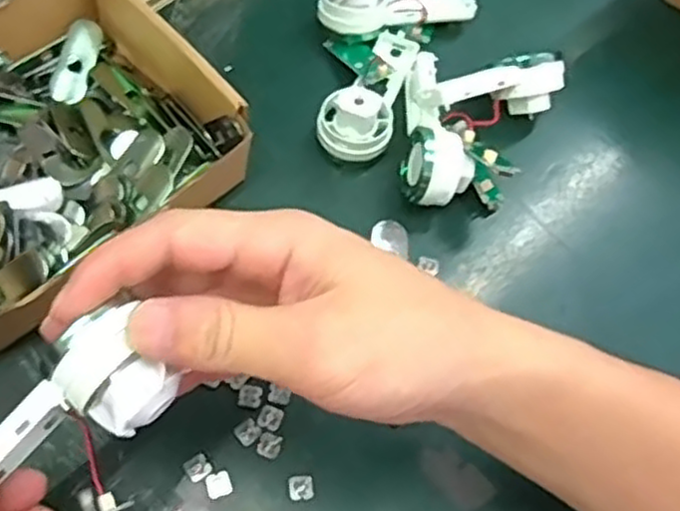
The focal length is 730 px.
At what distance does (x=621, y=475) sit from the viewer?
26.9 cm

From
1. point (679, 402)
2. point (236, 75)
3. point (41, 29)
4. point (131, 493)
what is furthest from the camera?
point (236, 75)

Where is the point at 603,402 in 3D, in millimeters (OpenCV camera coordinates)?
(89, 50, 258)

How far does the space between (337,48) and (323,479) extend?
0.243 metres

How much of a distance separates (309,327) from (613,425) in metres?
0.117

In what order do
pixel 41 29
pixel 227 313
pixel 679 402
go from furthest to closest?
pixel 41 29, pixel 679 402, pixel 227 313

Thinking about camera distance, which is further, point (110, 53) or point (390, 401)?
point (110, 53)

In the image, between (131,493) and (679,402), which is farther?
(131,493)

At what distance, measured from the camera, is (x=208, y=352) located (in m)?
0.218

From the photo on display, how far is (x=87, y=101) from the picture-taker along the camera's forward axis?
1.275 ft

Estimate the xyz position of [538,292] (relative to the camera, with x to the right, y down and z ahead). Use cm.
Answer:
(10.0, 1.9, 38.2)

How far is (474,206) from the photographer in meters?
0.391

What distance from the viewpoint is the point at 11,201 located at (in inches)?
13.13

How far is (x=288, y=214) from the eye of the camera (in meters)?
0.242

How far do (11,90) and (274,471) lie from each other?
24.4cm

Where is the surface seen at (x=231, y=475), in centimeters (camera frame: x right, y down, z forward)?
(-4.8, 9.7, 32.1)

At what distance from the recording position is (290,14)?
17.12 inches

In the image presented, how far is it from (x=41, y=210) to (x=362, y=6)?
21.0 centimetres

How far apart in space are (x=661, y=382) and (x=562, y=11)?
278 millimetres

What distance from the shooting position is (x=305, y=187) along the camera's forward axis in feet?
1.300

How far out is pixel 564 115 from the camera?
16.76 inches

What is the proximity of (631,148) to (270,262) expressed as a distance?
10.69 inches

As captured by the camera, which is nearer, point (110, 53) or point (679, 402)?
point (679, 402)
